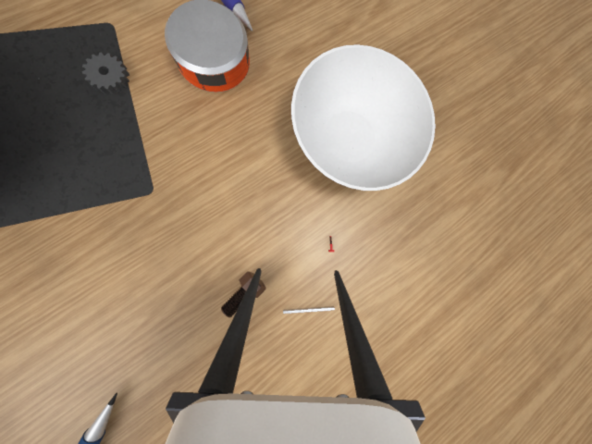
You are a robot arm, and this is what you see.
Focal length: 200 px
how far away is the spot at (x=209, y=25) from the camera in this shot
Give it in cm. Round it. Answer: Approximately 22 cm.
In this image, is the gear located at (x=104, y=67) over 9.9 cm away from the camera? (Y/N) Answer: Y.
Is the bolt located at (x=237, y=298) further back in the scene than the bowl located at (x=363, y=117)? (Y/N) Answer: N.
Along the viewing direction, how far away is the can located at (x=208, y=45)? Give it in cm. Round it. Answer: Approximately 21 cm.
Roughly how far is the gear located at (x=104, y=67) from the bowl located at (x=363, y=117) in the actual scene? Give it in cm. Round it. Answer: Approximately 30 cm.
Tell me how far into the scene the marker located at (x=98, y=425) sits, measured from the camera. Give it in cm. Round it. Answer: Approximately 19 cm.
